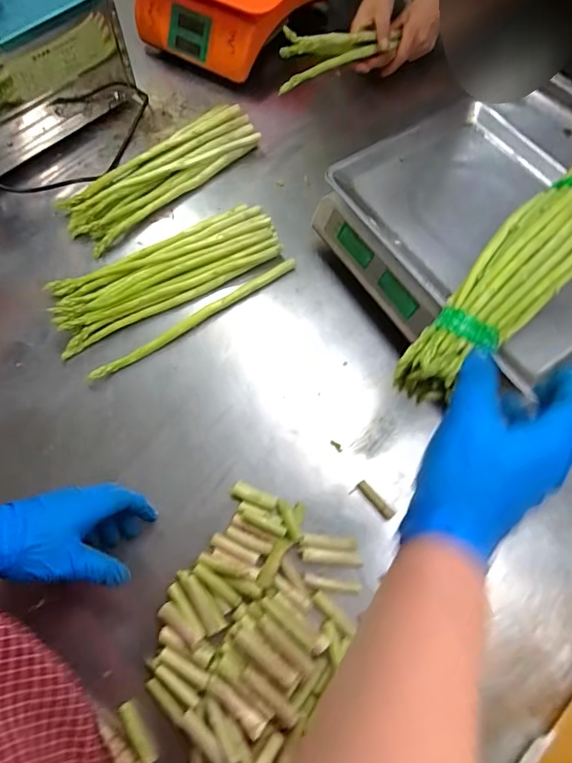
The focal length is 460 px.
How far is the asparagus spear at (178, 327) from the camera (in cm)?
58.3
